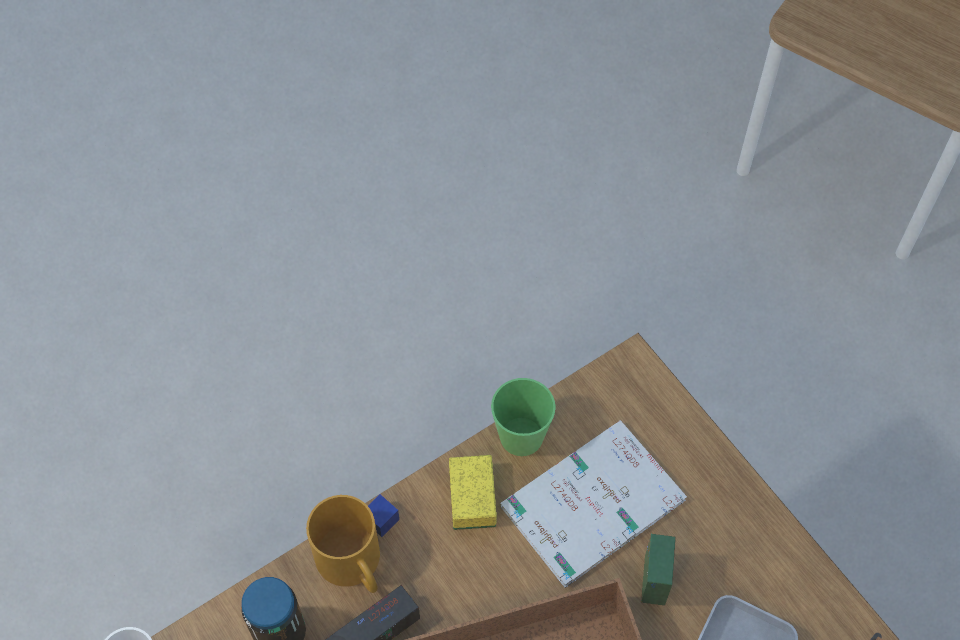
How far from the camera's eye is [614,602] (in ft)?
6.057

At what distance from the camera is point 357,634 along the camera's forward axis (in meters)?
1.787

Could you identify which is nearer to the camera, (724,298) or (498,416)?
(498,416)

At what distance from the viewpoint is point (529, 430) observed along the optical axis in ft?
6.478

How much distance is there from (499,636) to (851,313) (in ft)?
4.463

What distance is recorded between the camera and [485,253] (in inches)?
116.81

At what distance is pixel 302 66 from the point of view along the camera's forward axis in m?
3.216

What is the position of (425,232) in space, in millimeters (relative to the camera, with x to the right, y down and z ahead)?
(-115, -185, 2993)

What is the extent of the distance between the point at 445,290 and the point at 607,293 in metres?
0.334

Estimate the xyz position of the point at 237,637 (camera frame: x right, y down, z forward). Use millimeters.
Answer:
(-314, 411, 1833)

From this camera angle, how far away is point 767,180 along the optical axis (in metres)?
3.059

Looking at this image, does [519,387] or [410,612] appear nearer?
[410,612]

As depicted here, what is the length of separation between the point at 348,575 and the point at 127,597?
3.022 feet

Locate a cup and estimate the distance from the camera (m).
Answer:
(522,415), 1.980 m

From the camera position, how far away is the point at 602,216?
3.013 metres

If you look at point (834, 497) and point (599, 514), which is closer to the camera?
point (599, 514)

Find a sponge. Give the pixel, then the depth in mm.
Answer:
(472, 492), 1889 mm

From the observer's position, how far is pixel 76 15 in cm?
329.2

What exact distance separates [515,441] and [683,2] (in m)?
1.730
